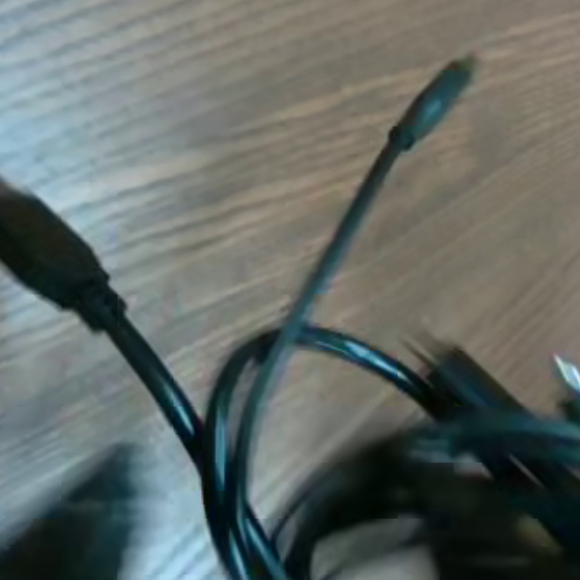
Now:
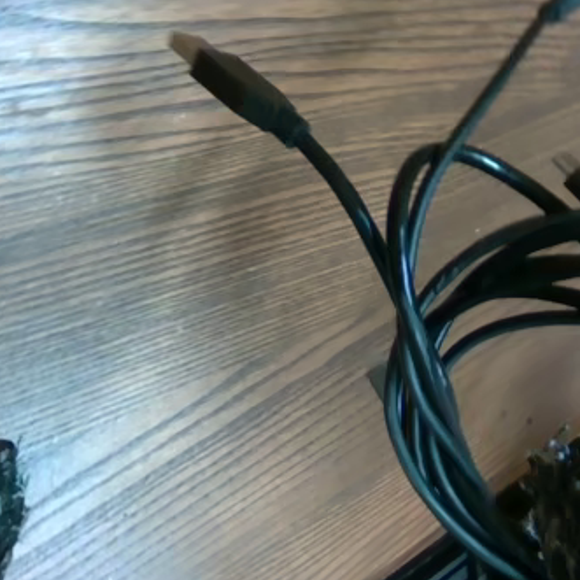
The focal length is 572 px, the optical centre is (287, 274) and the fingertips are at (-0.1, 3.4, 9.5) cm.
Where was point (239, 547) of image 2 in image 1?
out of view
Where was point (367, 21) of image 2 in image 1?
[244, 161]
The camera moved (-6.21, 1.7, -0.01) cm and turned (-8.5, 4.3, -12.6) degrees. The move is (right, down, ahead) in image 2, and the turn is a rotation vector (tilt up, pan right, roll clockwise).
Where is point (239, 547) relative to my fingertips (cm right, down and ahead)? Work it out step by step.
In image 1: out of view, so can't triangulate
Estimated depth ≈ 30.9 cm
Right of the camera ≈ -2.6 cm
Down from the camera ≈ 14.9 cm
Offset = (right, down, depth) - fingertips = (-2.6, 14.9, 30.9) - (-0.1, 3.4, 9.5) = (-2.5, 11.5, 21.4) cm
Between the fingers? no
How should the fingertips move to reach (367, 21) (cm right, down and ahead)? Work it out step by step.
In image 1: (244, 161)
Lens distortion: small
Without the rotation = (244, 161) rotated by (8.5, -4.3, 12.6) degrees = (235, 57)
Disparity in x = 235 - 367 = -132 px
Pixels from centre = 235 - 287 = -52 px
Depth = (focal length · move right - pixels from centre · move ahead) / disparity = (572 · (-6.21) - (-52) · (-0.01)) / (-132) = (-3552.12 - 0.52) / (-132) = -3552.64 / (-132) = 26.9 cm
Right of the camera = (x - centre x) · depth / focal length = (367 - 287) · 26.9 / 572 = 3.8 cm
Down from the camera = (y - centre y) · depth / focal length = (21 - 274) · 26.9 / 572 = -11.9 cm
Offset = (right, down, depth) - fingertips = (3.8, -11.9, 26.9) - (-0.1, 3.4, 9.5) = (3.9, -15.3, 17.4) cm
Between the fingers? no
